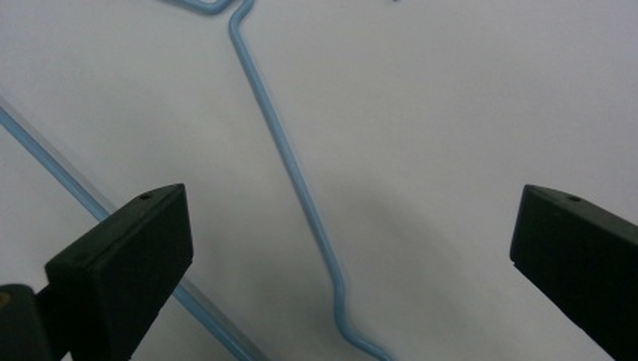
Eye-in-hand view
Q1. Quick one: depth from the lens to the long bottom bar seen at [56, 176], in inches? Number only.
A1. 5.7

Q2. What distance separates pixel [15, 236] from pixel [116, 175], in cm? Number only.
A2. 5.1

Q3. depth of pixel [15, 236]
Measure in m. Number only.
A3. 0.143

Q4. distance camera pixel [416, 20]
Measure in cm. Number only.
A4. 15.5

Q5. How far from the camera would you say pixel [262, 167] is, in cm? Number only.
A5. 14.7

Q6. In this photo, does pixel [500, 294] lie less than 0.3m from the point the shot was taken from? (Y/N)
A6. Y

